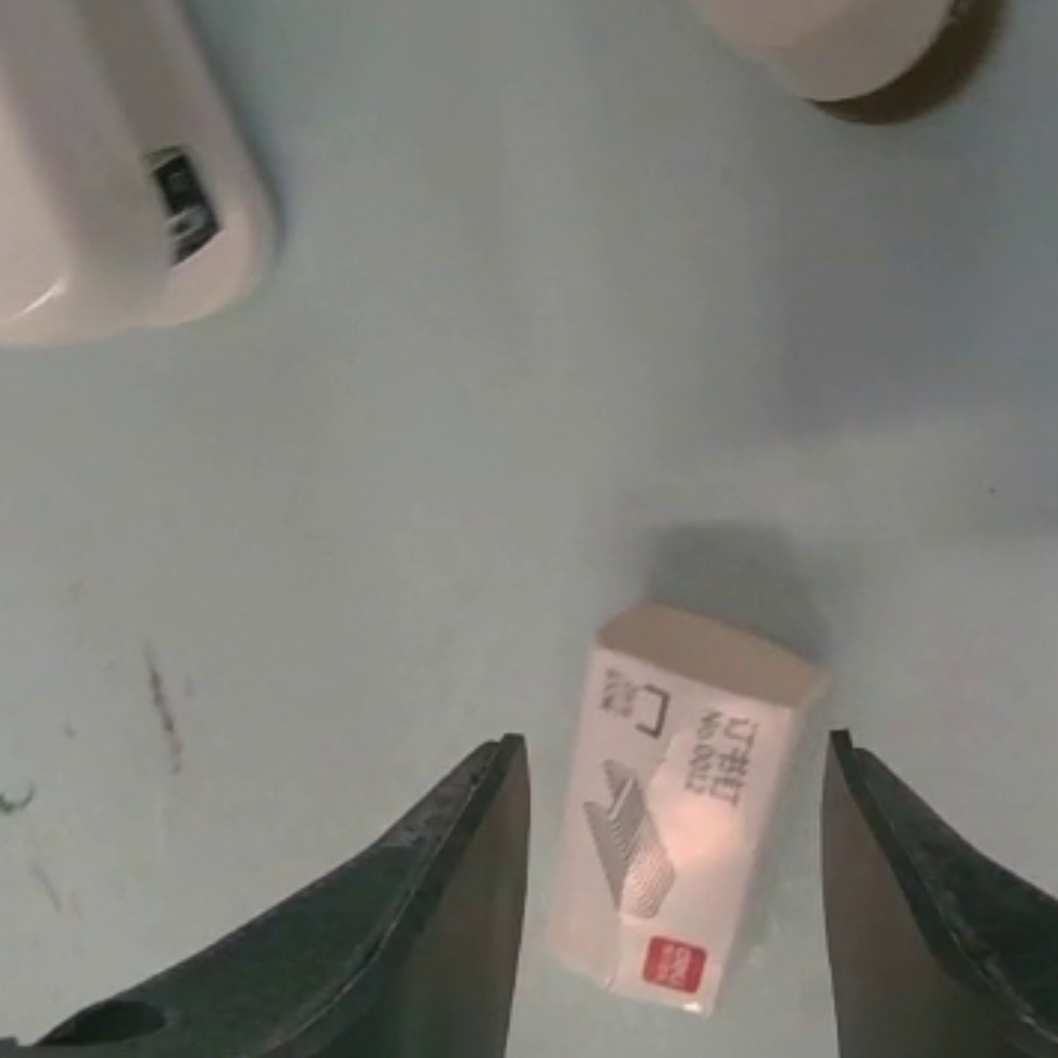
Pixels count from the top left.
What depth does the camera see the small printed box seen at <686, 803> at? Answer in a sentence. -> Looking through the camera, the small printed box seen at <686, 803> is about 0.175 m away.
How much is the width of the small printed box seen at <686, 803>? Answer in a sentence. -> The small printed box seen at <686, 803> is roughly 0.028 m across.
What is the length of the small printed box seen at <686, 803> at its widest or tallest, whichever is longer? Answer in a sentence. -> The overall length of the small printed box seen at <686, 803> works out to 0.056 m.
